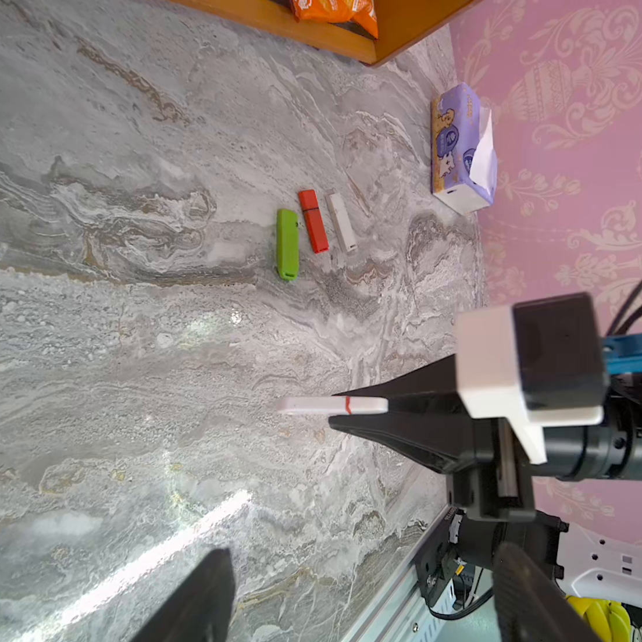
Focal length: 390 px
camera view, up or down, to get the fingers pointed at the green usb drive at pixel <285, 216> Up
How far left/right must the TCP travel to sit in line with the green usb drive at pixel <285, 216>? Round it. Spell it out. Left by seven centimetres
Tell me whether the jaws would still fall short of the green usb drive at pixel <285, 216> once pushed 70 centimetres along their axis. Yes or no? No
